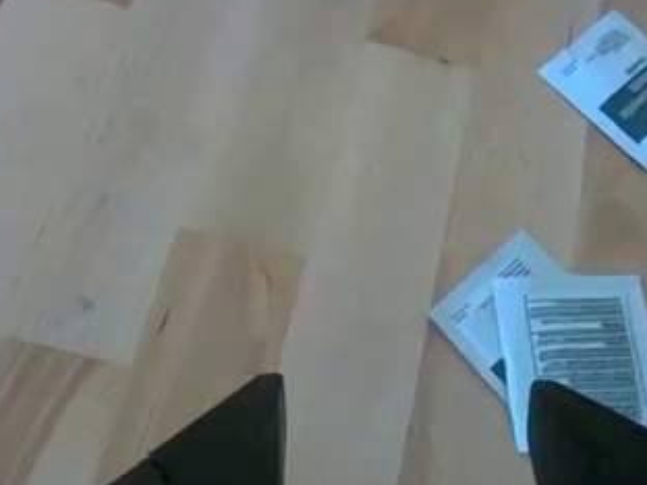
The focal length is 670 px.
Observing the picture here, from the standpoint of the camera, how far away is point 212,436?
82 millimetres

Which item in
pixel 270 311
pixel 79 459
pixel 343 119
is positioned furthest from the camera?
pixel 343 119

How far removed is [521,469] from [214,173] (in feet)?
0.46

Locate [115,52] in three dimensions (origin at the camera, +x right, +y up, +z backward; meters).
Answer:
(-0.074, 0.068, -0.249)

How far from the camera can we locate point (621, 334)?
217 mm

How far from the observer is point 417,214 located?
0.23 meters

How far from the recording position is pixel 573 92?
256mm

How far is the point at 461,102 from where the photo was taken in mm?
251

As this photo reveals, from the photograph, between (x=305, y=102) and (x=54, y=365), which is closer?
(x=54, y=365)

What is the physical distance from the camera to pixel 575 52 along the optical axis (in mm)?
263

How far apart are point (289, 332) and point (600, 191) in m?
0.12

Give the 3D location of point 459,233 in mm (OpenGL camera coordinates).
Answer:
(47, 3, -230)

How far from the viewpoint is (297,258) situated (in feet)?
0.73

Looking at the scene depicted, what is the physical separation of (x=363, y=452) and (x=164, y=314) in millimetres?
75

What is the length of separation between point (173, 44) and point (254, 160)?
0.06 m

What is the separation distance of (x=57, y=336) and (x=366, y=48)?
150 millimetres

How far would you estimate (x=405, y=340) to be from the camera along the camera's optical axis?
21.4 cm

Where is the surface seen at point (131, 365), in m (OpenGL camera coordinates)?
(-0.058, -0.038, -0.205)

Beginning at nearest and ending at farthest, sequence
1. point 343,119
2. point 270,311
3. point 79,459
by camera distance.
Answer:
point 79,459 → point 270,311 → point 343,119

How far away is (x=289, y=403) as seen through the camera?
0.669ft

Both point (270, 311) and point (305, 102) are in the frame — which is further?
point (305, 102)

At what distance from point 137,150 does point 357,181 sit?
7.6cm

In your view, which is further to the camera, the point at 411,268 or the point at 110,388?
the point at 411,268
